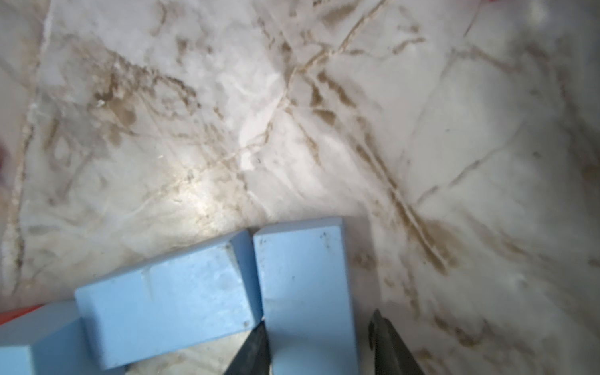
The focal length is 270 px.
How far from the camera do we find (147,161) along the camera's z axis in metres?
0.108

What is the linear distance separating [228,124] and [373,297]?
79 mm

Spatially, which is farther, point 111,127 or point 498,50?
point 111,127

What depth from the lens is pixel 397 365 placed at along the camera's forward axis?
0.071 m

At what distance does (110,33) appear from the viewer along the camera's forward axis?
107 mm

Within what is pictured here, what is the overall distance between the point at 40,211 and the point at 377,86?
0.461 feet

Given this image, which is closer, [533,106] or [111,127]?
[533,106]

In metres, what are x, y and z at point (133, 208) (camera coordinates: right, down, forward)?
(-0.064, 0.007, 0.111)

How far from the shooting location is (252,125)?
9.9 cm

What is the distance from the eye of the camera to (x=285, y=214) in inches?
3.91

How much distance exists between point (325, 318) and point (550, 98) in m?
0.098

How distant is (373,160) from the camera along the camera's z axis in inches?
3.62

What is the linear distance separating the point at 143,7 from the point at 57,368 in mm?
117

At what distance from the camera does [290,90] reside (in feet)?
0.314

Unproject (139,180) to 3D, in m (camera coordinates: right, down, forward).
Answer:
(-0.061, -0.003, 0.110)

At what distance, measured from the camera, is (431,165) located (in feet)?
0.290

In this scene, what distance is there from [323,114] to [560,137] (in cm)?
7.8

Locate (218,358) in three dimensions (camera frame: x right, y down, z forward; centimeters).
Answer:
(-3.1, 6.2, 10.9)

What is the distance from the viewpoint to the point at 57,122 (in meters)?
0.114

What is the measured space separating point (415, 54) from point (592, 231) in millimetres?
80
